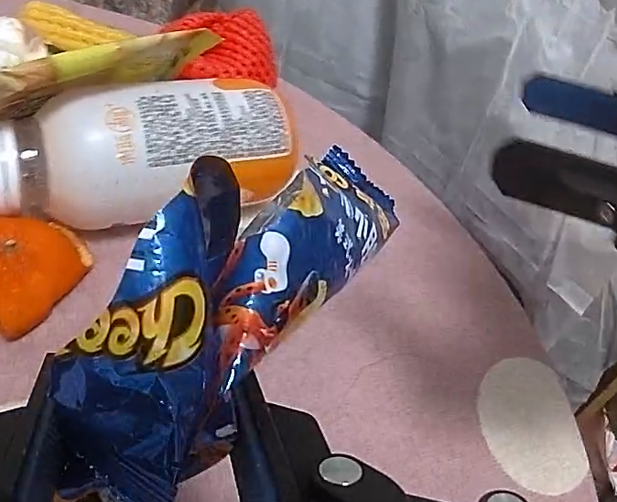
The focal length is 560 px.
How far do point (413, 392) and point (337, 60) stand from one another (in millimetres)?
573

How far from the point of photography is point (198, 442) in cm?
9.6

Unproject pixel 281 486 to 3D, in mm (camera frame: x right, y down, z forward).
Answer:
(-2, 35, 78)

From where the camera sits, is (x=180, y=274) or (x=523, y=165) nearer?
(x=180, y=274)

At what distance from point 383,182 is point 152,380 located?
267mm

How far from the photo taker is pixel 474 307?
27.7cm

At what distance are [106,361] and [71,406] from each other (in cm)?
1.3

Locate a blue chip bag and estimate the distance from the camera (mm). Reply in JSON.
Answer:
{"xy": [201, 333], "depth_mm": 88}

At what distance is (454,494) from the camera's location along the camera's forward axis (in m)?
0.195

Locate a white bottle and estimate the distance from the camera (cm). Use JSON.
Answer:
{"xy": [137, 153], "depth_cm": 20.5}

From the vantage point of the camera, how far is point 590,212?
155mm

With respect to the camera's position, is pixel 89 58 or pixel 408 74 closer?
pixel 89 58

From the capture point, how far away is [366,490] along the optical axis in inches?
3.02

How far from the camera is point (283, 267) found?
103 mm

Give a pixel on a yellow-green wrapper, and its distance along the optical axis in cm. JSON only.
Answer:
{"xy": [46, 86], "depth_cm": 18.1}

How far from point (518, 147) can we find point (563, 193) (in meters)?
0.020

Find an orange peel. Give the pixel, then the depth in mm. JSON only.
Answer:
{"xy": [3, 282], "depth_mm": 176}

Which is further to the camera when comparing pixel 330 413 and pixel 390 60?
pixel 390 60

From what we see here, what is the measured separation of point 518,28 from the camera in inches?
21.85

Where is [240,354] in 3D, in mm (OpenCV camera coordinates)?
(-12, 18, 98)

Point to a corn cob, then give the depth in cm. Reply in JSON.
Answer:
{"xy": [73, 25], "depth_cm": 28.9}

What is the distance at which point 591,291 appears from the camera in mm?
575

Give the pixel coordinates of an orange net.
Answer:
(229, 40)
